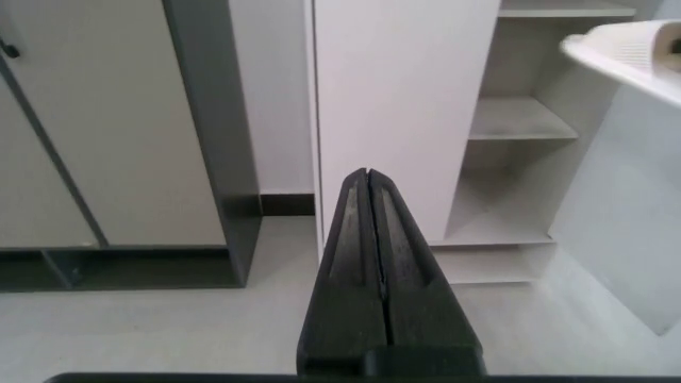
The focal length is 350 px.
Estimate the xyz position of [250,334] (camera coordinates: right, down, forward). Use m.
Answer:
(-0.169, 0.276, 0.689)

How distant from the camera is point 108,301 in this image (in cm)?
75.1

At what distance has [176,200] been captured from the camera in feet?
2.01

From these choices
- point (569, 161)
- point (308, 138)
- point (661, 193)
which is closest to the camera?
point (661, 193)

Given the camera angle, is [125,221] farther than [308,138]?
No

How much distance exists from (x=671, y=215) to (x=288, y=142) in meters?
0.70

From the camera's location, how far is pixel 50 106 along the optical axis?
0.51 m

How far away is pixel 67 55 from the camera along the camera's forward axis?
0.47 meters

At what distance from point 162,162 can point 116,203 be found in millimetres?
137

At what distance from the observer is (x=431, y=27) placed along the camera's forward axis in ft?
1.48

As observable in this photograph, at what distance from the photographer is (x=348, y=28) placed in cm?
44.9

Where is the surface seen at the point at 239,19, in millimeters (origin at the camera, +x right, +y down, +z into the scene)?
(-187, -343, 680)

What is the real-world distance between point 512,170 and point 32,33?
0.91 m

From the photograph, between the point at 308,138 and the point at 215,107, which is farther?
the point at 308,138

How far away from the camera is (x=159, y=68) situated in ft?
1.55

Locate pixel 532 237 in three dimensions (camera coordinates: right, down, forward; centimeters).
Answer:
(39.3, 8.5, 69.2)

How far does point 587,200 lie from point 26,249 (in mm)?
1059

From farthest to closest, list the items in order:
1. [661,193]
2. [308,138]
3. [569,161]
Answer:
[308,138]
[569,161]
[661,193]

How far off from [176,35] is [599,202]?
2.311 ft

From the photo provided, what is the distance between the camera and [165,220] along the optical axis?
63.9cm

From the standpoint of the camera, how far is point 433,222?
25.73 inches

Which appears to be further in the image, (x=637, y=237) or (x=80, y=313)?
(x=80, y=313)

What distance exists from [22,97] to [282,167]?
0.50 m
